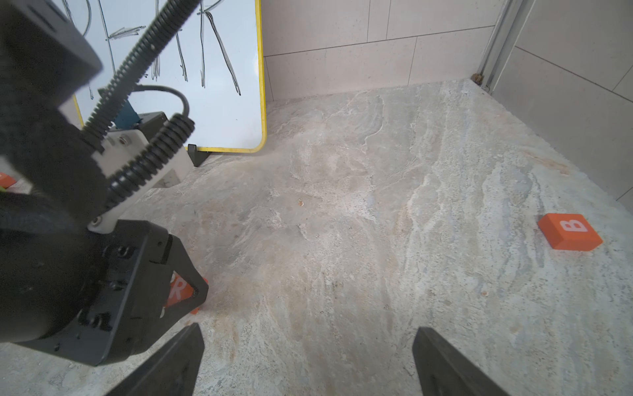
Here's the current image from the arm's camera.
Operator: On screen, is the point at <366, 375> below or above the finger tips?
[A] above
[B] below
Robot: B
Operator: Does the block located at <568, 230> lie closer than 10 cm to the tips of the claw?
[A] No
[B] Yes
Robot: A
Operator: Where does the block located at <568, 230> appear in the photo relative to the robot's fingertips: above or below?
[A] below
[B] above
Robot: B
